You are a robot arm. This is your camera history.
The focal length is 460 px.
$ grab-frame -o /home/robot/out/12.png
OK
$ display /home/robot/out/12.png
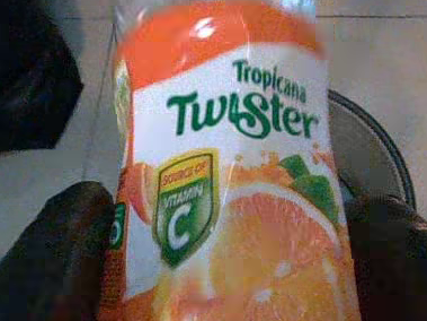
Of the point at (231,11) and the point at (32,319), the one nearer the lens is the point at (32,319).
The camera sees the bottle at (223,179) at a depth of 8.1 centimeters.
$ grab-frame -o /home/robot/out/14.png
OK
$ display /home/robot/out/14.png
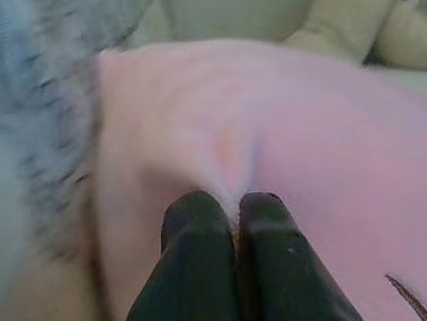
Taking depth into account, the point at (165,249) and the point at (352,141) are 7.5 centimeters apart.
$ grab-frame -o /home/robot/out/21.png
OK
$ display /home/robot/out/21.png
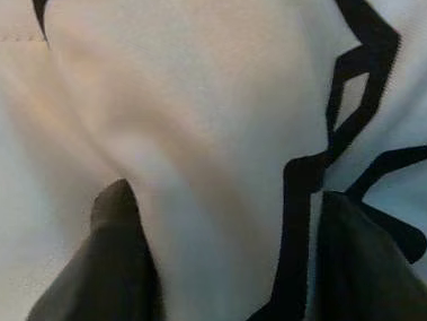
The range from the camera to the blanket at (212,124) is 6.7 centimeters.
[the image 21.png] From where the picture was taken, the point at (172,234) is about 7.0 centimeters away.
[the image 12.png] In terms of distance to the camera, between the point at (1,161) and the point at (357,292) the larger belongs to the point at (1,161).
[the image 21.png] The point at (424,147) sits 9.9 centimeters from the camera.
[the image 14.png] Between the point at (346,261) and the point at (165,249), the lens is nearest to the point at (165,249).
